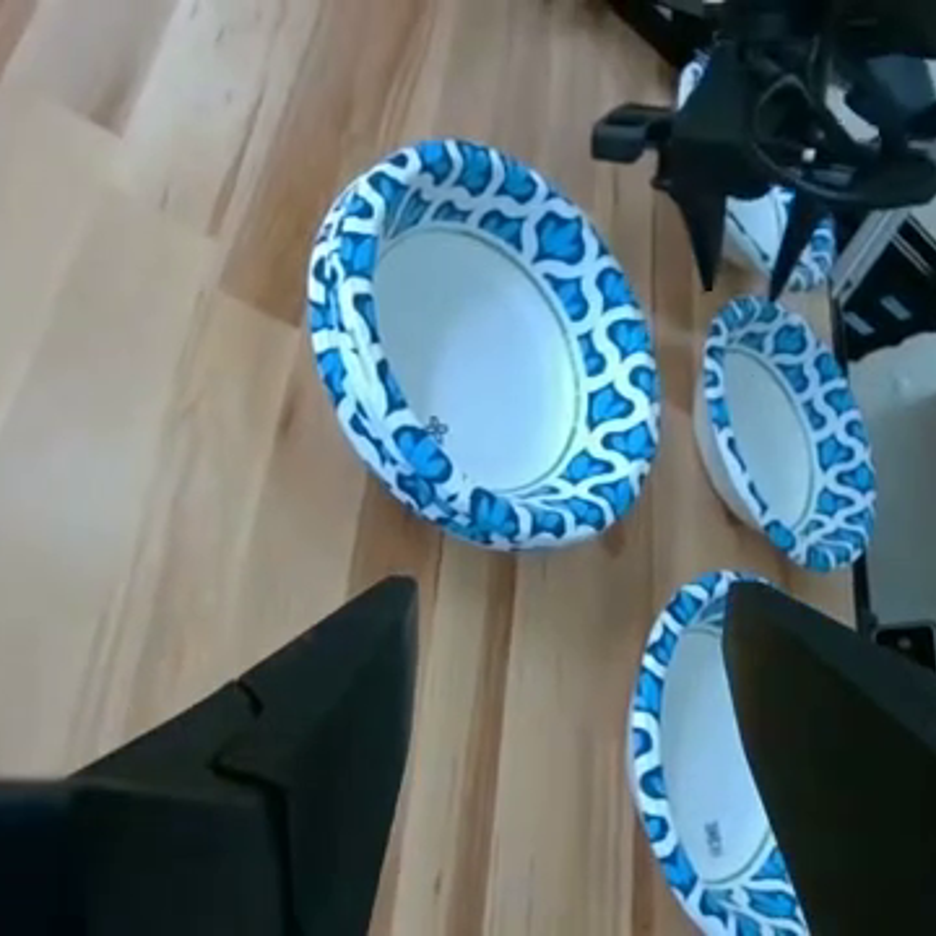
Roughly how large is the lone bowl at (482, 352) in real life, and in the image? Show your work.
Physical size: about 17.7 cm
Edge pixels: (364, 172), (602, 529)
Size in the image = sqrt((602 - 364)^2 + (529 - 172)^2) = 429 px
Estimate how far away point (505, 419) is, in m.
0.419
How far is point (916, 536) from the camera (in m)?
2.923
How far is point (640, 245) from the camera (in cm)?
56.2
